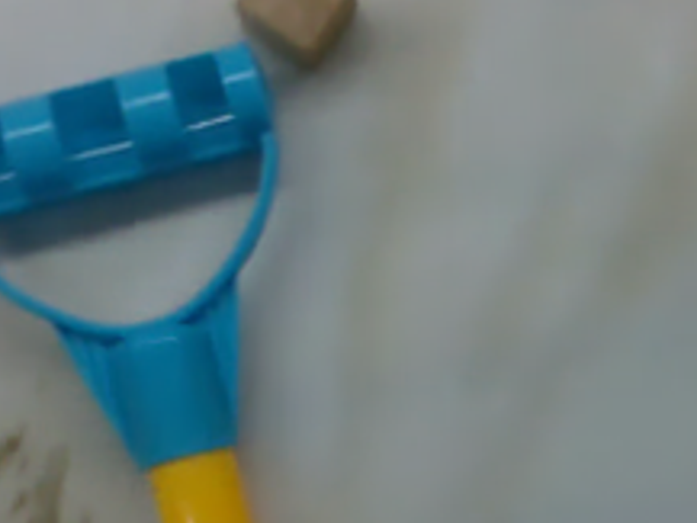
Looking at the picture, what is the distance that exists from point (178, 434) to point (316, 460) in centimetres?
3.5

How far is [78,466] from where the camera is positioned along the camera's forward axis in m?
0.32

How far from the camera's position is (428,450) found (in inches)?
12.55

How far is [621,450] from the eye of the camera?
317mm

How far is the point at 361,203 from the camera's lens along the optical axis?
0.33m

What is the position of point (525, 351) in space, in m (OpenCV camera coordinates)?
(0.039, 0.020, 0.321)

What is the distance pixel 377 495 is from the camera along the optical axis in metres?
0.32

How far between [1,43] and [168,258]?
0.203 ft

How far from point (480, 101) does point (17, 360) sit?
11.9 centimetres

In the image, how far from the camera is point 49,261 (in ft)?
1.07

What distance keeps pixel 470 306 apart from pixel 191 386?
0.07m

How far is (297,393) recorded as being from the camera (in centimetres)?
32.1

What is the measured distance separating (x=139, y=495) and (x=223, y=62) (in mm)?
96

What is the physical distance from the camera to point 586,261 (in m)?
0.32

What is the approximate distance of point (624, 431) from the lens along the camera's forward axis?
12.52 inches

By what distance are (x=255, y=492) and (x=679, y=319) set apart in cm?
10.2

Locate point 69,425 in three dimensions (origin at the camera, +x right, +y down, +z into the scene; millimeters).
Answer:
(-62, 36, 322)

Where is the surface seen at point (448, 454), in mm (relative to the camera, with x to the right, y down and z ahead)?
(22, 43, 319)
